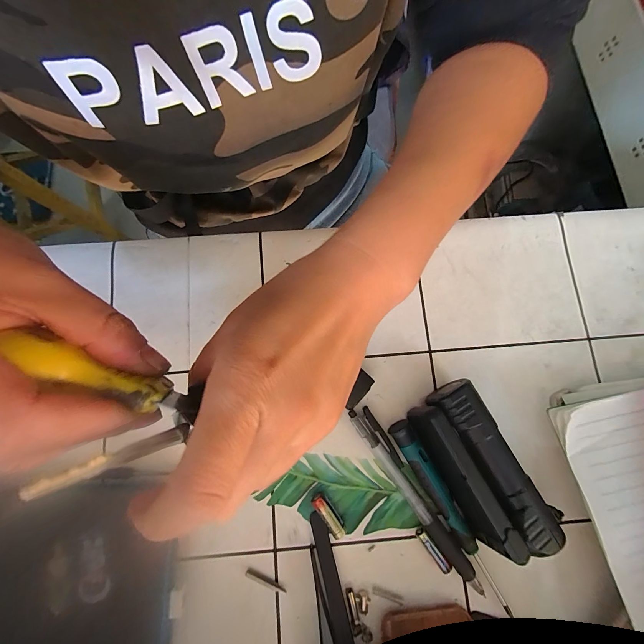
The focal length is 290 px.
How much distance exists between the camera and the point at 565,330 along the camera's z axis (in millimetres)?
216

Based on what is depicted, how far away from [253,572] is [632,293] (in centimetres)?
34.1

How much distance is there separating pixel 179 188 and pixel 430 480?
0.866 ft

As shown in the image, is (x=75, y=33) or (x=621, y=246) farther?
(x=621, y=246)

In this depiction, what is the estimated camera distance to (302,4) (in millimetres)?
138

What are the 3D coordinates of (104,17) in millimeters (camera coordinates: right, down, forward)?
(-96, -134, 126)

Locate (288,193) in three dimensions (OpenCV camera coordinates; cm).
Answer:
(-3.4, -13.2, 29.3)

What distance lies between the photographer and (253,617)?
0.596 feet

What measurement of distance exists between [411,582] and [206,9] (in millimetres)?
348

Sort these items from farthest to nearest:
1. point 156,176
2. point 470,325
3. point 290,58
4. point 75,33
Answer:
point 470,325 → point 156,176 → point 290,58 → point 75,33

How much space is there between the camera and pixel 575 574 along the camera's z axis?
18.2 cm

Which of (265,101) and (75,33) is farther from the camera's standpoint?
(265,101)

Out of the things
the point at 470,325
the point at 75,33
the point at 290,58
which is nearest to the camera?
the point at 75,33

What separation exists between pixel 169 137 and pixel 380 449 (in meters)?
0.233

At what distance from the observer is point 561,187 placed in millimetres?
830

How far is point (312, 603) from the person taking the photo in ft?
0.594

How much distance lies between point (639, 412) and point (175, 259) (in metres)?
0.341

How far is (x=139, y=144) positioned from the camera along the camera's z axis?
16.6 centimetres

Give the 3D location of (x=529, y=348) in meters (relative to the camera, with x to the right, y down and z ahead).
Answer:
(0.156, 0.020, 0.216)

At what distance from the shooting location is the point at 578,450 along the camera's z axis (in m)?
0.180

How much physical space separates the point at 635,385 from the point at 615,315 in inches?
2.18

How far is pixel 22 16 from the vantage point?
113 millimetres

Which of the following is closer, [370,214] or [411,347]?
[370,214]
